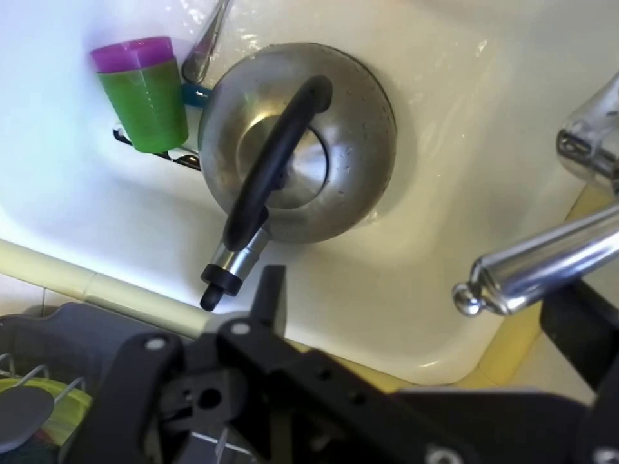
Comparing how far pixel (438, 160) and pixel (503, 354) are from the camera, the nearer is pixel (503, 354).
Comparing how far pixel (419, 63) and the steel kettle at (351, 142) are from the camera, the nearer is the steel kettle at (351, 142).
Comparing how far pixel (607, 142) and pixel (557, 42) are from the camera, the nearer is pixel (607, 142).
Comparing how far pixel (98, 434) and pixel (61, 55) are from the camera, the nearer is pixel (98, 434).
